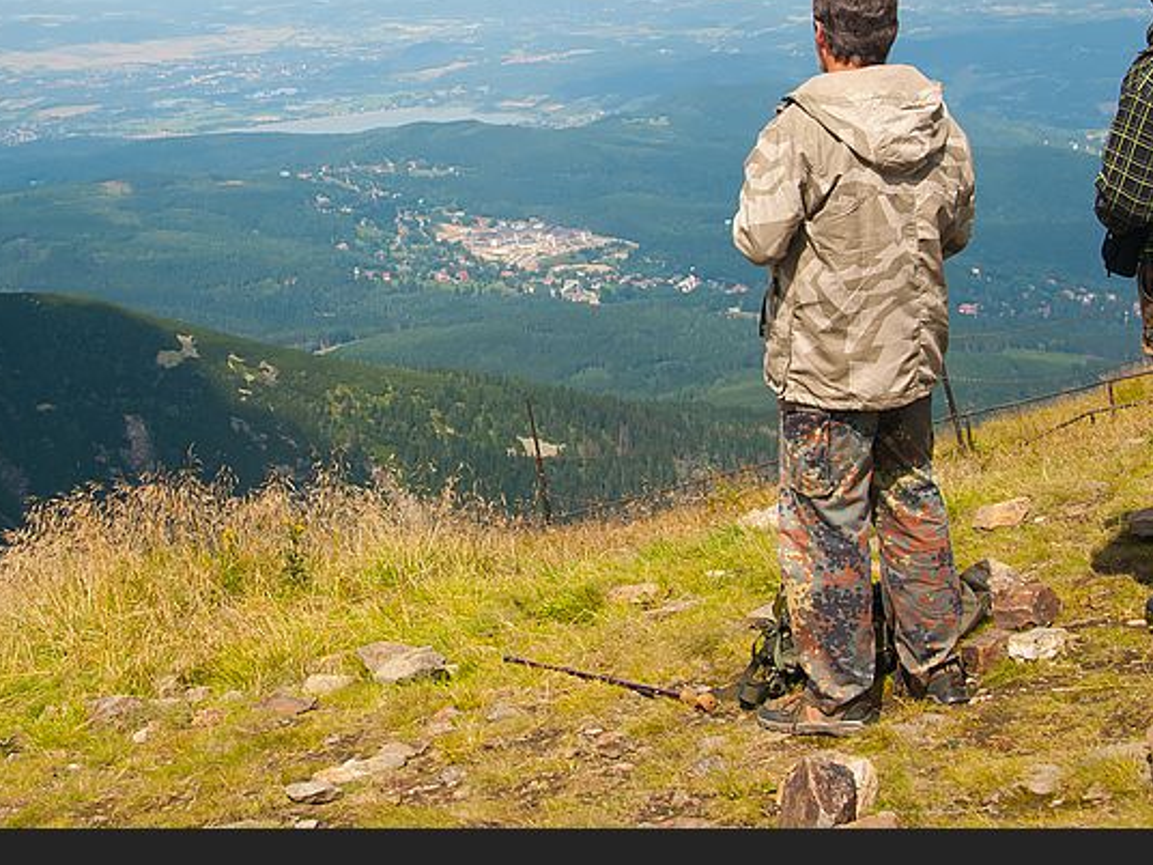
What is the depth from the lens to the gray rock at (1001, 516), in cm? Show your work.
Opposite edges: (971, 522), (1031, 507)
Real size across the view ≈ 40.3 cm
Apparent size = √((1031 − 971)² + (522 − 507)²) = 62 px
Focal length ≈ 1280 px
Distance = focal length × real size ÷ apparent size = 1280 × 40.3 ÷ 62 = 832.0 cm
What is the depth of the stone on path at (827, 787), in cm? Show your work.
Opposite edges: (777, 794), (878, 794)
Real size across the view ≈ 35.6 cm
Apparent size = 878 − 777 = 101 px
Distance = focal length × real size ÷ apparent size = 1280 × 35.6 ÷ 101 = 451.2 cm
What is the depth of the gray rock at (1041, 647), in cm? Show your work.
Opposite edges: (1006, 648), (1068, 642)
Real size across the view ≈ 29.1 cm
Apparent size = √((1068 − 1006)² + (648 − 642)²) = 62 px
Distance = focal length × real size ÷ apparent size = 1280 × 29.1 ÷ 62 = 600.8 cm
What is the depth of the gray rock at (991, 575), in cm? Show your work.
Opposite edges: (966, 567), (1015, 587)
Real size across the view ≈ 27.7 cm
Apparent size = √((1015 − 966)² + (587 − 567)²) = 53 px
Distance = focal length × real size ÷ apparent size = 1280 × 27.7 ÷ 53 = 669.0 cm
